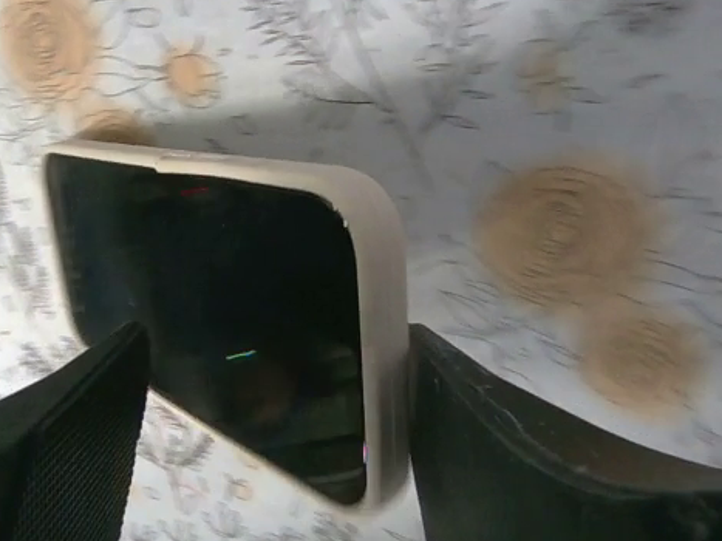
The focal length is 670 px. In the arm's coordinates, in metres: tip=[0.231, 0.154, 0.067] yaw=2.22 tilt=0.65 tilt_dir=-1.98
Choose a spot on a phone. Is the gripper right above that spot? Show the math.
Phone: pixel (231, 249)
Spot straight below the gripper: (273, 338)
Gap right in the picture ≈ -0.012 m
Gap up in the picture ≈ 0.018 m
Picture right, in the arm's axes = (cos(yaw), sin(yaw)) = (cos(2.22), sin(2.22)) = (-0.605, 0.797)
Picture up, in the arm's axes = (-sin(yaw), cos(yaw)) = (-0.797, -0.605)
Move = gap right × picture right + gap up × picture up = -0.012 × (-0.605, 0.797) + 0.018 × (-0.797, -0.605) = (-0.007, -0.020) m
New position = tip + move = (0.231, 0.154) + (-0.007, -0.020) = (0.224, 0.134) m
Distance to move = √((-0.007)² + (-0.020)²) = 0.021 m
Lined up (within 0.02 m)? 0.021 ≥ 0.02, so no
